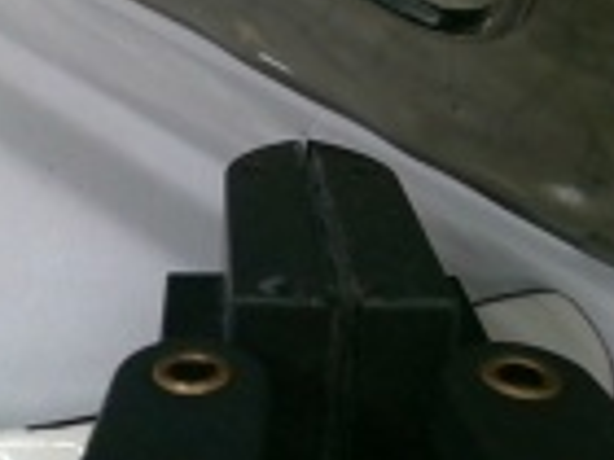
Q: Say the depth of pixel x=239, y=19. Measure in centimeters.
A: 12.6
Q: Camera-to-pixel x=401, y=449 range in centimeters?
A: 7.7
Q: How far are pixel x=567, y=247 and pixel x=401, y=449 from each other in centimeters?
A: 5.9
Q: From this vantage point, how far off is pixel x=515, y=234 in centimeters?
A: 12.9
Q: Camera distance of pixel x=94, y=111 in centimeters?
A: 13.3
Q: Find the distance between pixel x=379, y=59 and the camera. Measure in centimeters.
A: 11.5
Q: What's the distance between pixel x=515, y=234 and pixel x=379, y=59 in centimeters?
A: 3.1
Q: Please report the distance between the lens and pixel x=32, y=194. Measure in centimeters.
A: 12.8
